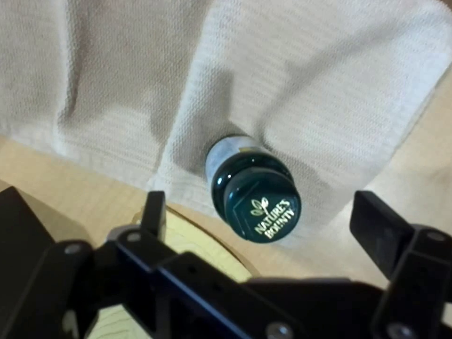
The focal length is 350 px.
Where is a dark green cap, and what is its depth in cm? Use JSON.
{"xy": [262, 199], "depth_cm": 19.5}
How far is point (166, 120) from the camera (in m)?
0.271
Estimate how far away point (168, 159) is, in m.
0.274
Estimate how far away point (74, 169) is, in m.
0.290
